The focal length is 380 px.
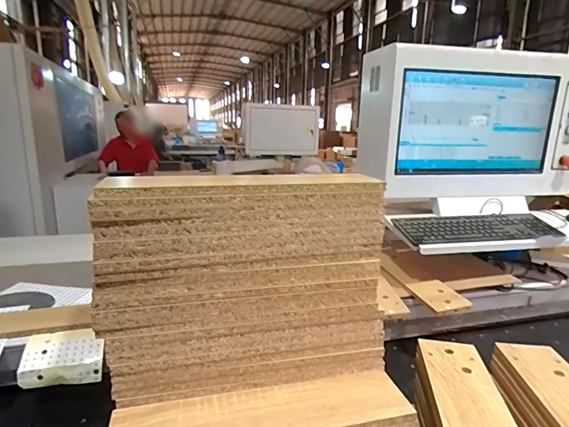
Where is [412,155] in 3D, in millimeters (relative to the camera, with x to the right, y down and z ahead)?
(343, -156, 1005)

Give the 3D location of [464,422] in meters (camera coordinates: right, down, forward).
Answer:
(0.222, 0.259, 0.464)

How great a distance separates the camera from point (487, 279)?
96.9 centimetres

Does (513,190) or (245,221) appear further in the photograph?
(513,190)

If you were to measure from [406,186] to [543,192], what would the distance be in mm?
441

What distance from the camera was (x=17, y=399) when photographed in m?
0.683

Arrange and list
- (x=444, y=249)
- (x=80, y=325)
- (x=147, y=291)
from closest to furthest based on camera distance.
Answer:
1. (x=147, y=291)
2. (x=80, y=325)
3. (x=444, y=249)

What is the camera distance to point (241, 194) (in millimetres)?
466

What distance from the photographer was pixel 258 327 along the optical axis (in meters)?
0.502

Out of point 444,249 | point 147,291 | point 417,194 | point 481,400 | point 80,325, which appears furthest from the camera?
point 417,194

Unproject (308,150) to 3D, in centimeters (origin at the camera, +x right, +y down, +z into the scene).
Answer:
(17.3, -45.5, 273.7)

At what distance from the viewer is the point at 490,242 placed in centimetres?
89.7

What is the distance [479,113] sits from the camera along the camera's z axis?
39.68 inches

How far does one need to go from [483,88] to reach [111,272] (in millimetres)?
990

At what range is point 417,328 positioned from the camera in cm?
90.5

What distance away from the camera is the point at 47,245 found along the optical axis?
1.122m

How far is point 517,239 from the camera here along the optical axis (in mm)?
918

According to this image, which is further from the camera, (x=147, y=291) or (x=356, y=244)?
(x=356, y=244)

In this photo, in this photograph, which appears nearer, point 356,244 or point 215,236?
point 215,236

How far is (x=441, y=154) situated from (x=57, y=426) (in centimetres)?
103.6

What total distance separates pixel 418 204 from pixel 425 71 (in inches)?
13.81

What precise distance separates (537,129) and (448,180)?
28.3 centimetres

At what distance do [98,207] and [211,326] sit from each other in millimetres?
201
